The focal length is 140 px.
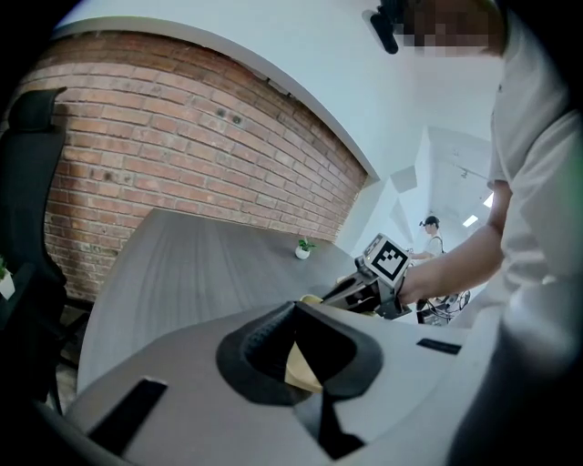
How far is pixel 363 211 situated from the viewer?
3.526ft

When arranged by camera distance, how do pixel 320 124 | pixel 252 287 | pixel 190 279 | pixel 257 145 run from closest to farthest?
1. pixel 190 279
2. pixel 252 287
3. pixel 257 145
4. pixel 320 124

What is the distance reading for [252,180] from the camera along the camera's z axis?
621mm

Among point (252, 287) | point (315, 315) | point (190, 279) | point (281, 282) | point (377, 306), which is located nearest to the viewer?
point (315, 315)

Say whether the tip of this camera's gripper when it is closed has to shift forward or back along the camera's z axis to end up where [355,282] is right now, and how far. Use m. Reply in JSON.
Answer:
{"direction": "forward", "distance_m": 0.136}

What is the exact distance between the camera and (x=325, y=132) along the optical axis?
2.257 ft

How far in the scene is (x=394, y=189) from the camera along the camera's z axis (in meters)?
1.073

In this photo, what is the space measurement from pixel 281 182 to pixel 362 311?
2.182 ft

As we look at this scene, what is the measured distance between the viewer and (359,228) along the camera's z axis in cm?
108.7

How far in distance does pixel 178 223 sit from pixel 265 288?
39.9 cm

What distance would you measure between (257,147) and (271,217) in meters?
0.369

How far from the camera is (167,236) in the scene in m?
0.328

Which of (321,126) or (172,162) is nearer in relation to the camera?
(172,162)

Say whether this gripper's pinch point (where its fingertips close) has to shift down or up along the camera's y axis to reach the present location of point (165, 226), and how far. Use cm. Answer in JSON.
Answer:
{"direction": "up", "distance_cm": 8.0}

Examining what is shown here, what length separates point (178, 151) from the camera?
39.5cm

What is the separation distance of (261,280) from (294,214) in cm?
56.3

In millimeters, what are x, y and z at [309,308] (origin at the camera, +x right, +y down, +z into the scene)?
(14, 57, 95)

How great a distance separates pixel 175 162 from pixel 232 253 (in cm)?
43.8

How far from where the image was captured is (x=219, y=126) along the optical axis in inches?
17.00

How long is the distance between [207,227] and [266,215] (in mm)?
328

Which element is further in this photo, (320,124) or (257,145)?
(320,124)

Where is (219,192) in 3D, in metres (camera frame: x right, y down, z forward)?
(-0.321, -0.189, 0.564)

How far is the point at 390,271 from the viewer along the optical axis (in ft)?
0.640

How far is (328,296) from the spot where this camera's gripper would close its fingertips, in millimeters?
200

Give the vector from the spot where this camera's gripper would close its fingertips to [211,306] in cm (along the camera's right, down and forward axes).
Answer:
(-15.9, 8.4, 11.2)

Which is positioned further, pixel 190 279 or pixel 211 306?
pixel 190 279

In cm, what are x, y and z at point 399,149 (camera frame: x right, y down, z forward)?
(88.4, -69.3, 84.0)
